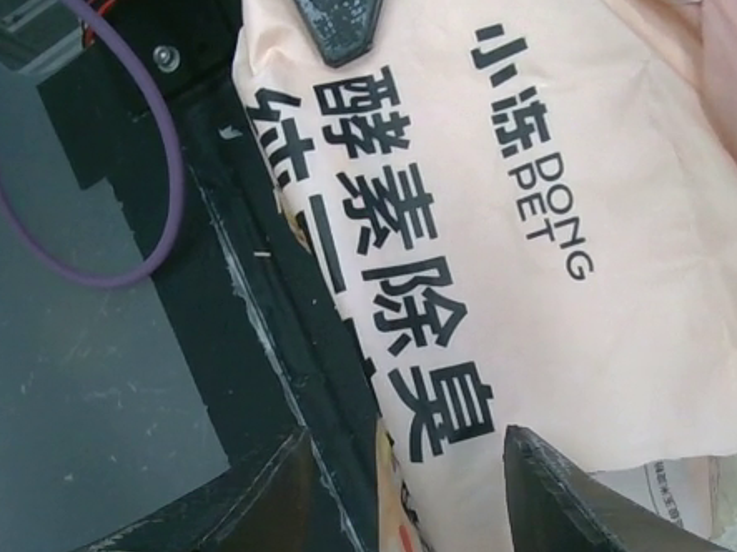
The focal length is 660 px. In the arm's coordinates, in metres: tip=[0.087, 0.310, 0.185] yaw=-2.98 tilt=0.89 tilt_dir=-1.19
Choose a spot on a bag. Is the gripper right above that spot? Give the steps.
Bag: pixel (518, 193)
Where the gripper would land: (417, 434)
Error right in the image ≈ 0.023 m
Error up in the image ≈ 0.060 m
Image right, in the arm's axes = (cos(yaw), sin(yaw)) = (cos(-2.98), sin(-2.98)) = (-0.987, -0.161)
Image up, in the arm's axes = (-sin(yaw), cos(yaw)) = (0.161, -0.987)
Move = error right · image right + error up · image up = 0.023 · (-0.987, -0.161) + 0.060 · (0.161, -0.987) = (-0.013, -0.063) m
Goal = tip + move = (0.087, 0.310) + (-0.013, -0.063) = (0.074, 0.247) m
Distance to move = √((-0.013)² + (-0.063)²) = 0.064 m
Lined up (within 0.02 m)? 0.064 ≥ 0.02, so no
